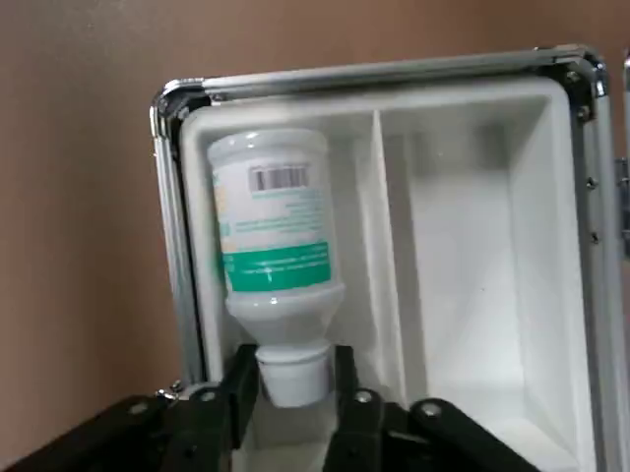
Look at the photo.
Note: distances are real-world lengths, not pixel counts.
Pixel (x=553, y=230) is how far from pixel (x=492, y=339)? About 2.3 in.
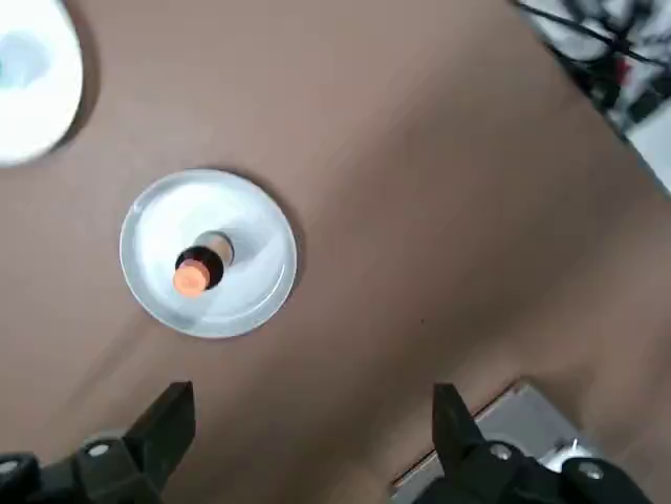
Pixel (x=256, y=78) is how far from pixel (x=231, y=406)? About 15.1 in.
